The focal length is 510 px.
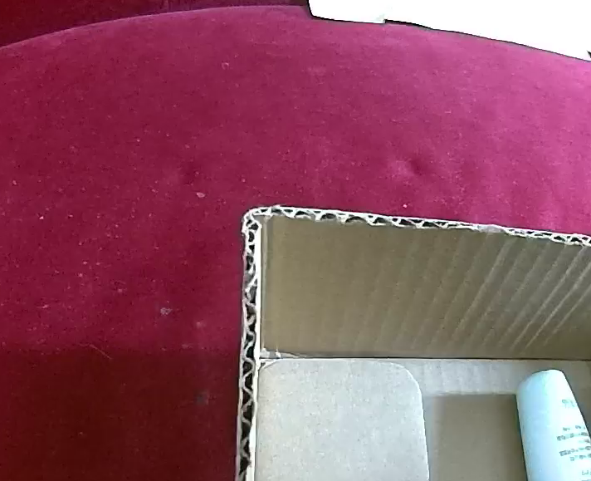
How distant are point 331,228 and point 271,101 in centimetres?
21.9

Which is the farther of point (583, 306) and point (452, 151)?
point (452, 151)

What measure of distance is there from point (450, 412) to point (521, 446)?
33 millimetres

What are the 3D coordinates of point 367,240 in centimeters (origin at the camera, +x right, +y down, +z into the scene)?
(2.2, 0.0, 15.3)

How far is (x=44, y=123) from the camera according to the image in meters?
0.33

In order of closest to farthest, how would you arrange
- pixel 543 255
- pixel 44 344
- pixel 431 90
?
pixel 543 255
pixel 44 344
pixel 431 90

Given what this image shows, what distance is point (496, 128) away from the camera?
34.7 centimetres

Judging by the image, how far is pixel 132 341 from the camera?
0.693 ft

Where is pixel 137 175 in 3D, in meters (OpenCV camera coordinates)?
(-0.091, -0.041, 0.288)

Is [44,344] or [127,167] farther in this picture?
[127,167]

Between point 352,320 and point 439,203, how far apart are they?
0.446ft

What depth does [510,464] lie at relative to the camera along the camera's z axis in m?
0.17

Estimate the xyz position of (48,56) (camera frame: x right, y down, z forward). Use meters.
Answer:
(-0.214, -0.182, 0.409)

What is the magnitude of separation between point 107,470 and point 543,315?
17.9 centimetres

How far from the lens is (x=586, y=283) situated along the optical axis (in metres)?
0.17

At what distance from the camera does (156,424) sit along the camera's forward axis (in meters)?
0.18

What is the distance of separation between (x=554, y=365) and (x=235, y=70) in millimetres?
299

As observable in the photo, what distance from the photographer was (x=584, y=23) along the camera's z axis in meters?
0.43

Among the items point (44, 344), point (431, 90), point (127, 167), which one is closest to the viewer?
point (44, 344)

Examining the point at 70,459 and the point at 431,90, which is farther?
the point at 431,90

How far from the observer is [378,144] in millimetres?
318

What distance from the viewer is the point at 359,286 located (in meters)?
0.17

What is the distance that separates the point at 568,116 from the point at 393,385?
322mm
